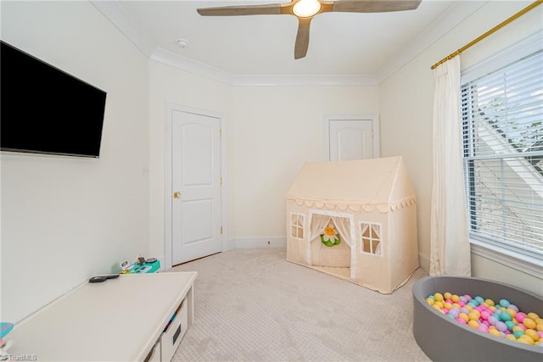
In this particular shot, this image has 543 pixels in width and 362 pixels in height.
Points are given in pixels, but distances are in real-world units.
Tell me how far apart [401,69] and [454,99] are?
113 centimetres

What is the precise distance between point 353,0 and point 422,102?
163cm

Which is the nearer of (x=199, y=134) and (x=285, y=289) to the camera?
(x=285, y=289)

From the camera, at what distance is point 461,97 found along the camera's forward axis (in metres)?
2.11

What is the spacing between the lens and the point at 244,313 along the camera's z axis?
5.84 feet

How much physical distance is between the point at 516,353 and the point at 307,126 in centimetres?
303

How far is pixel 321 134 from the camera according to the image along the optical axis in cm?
348

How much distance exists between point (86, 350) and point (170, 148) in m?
2.17

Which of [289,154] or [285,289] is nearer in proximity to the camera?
[285,289]

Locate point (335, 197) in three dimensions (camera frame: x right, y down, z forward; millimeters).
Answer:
(703, 177, 2391)

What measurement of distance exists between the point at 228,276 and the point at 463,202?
95.9 inches

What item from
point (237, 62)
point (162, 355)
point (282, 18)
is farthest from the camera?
point (237, 62)

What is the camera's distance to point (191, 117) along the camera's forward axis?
2963 mm

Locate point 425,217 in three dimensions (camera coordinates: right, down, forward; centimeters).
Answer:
(177, 42, 251)

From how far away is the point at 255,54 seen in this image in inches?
110

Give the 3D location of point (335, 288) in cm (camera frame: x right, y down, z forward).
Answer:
(63, 106, 213)

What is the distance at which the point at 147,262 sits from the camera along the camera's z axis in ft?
7.07

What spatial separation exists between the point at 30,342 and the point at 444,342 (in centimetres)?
216

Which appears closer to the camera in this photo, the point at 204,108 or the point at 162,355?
the point at 162,355

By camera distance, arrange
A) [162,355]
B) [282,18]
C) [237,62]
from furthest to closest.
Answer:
[237,62], [282,18], [162,355]

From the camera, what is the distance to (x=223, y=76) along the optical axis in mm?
3256

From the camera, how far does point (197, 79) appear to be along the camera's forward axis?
3.03m

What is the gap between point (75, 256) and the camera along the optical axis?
5.13 feet
